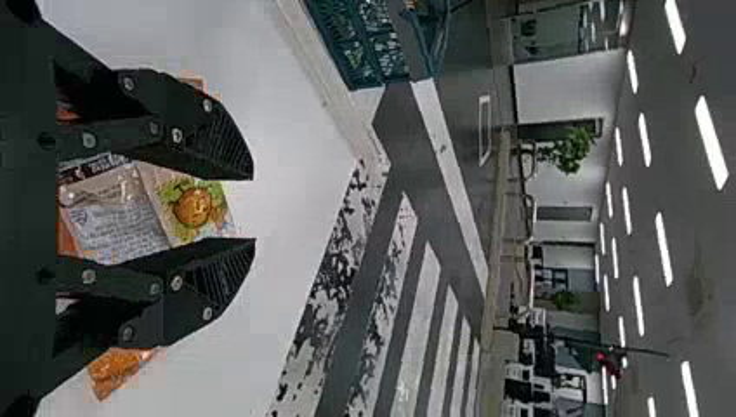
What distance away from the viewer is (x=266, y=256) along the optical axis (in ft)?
1.614

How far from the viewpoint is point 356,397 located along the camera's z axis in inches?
90.25

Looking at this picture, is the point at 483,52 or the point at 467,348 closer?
the point at 467,348

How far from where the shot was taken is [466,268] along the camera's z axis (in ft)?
16.497

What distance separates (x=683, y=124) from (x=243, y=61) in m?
6.600

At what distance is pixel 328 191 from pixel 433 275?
3.234m

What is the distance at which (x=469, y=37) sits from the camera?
213.12 inches

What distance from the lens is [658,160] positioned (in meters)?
6.318

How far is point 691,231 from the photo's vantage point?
15.858ft

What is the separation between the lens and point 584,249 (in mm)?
13274

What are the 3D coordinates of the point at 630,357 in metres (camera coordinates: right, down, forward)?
(5.620, 3.287, 8.170)

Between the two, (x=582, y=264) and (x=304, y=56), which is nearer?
(x=304, y=56)

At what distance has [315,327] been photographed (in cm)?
190.2

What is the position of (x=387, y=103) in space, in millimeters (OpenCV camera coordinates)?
(101, -748, 2724)

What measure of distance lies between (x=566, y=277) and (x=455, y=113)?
438.84 inches

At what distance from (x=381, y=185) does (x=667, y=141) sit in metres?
5.714

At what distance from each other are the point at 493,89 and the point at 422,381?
5901 millimetres

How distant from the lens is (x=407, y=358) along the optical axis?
3.049 m

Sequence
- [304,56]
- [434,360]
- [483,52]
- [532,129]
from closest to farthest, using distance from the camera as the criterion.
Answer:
[304,56] → [434,360] → [483,52] → [532,129]

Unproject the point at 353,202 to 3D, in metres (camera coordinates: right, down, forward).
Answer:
(-0.124, -0.026, 2.256)

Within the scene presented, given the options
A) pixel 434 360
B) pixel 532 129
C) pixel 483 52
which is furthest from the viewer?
pixel 532 129

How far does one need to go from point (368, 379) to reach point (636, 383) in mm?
7968

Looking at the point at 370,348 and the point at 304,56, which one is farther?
the point at 370,348
